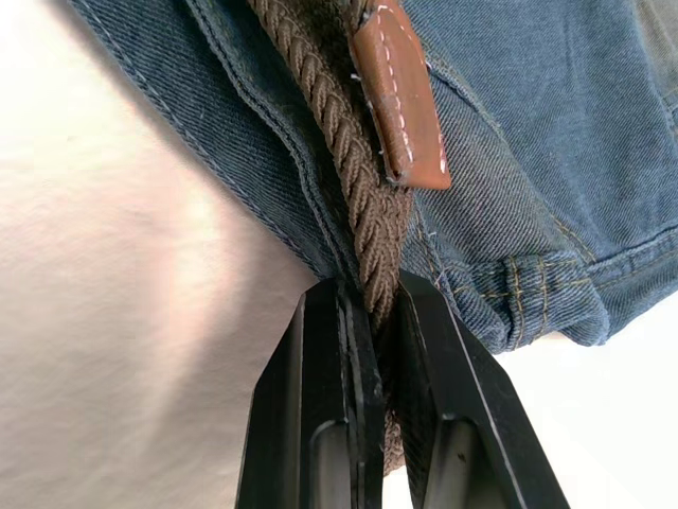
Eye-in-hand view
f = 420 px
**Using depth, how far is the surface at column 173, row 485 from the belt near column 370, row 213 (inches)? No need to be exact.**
around 3 inches

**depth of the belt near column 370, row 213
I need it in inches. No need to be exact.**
around 3 inches

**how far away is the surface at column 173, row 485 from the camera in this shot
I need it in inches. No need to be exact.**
around 3 inches

